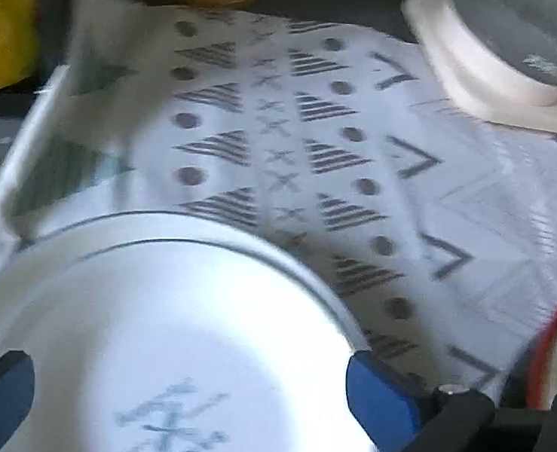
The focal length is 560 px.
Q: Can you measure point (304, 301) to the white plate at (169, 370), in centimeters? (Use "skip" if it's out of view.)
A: 7.7
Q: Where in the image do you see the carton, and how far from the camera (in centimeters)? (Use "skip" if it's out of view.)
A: skip
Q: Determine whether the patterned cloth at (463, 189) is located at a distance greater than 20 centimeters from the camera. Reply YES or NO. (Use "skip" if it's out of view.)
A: YES.
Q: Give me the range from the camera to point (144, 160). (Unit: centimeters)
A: 35.0
